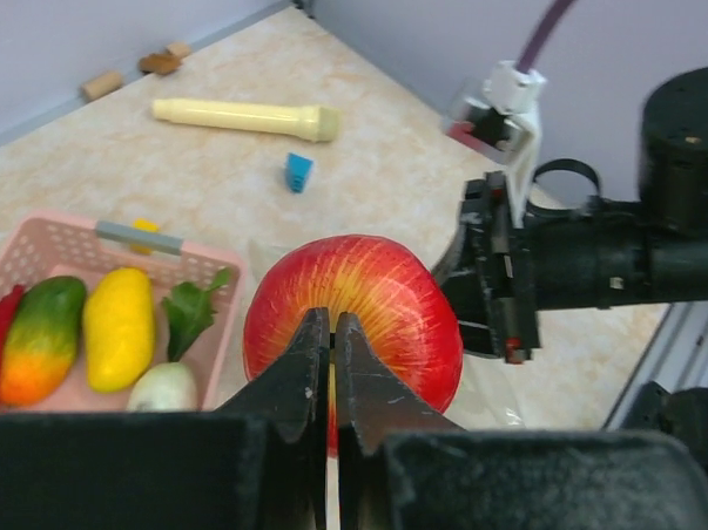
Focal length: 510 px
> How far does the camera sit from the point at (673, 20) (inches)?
about 21.7 inches
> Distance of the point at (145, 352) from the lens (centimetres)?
about 44.6 centimetres
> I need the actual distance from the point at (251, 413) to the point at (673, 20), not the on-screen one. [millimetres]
about 659 millimetres
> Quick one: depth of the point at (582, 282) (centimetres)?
about 27.5 centimetres
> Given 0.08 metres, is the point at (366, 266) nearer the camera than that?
no
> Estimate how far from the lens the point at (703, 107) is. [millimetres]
about 211 millimetres
